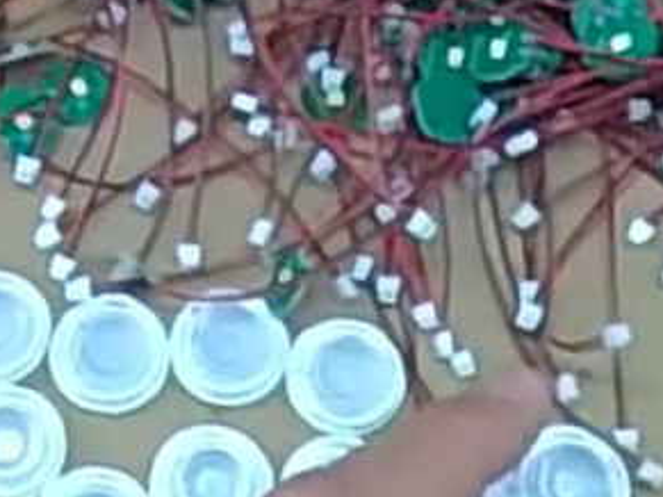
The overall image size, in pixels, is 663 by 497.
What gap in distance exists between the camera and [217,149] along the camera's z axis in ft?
1.193

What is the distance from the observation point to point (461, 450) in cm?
31.2

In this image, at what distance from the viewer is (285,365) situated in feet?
1.157

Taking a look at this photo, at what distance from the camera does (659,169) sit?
1.226 ft

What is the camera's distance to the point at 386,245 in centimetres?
36.0

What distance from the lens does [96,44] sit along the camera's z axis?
0.365 metres

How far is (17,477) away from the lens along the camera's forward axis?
0.340 meters

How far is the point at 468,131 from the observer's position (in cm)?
35.7

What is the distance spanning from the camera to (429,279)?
1.183ft
